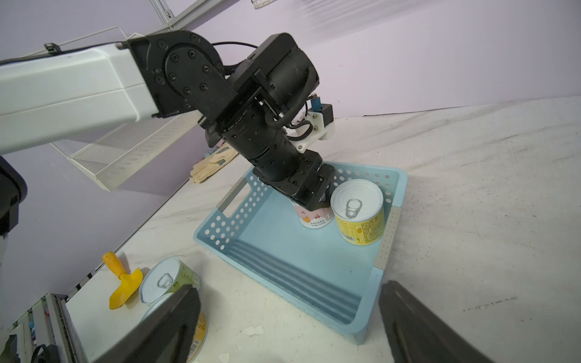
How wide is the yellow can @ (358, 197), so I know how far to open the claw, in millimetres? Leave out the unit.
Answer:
65
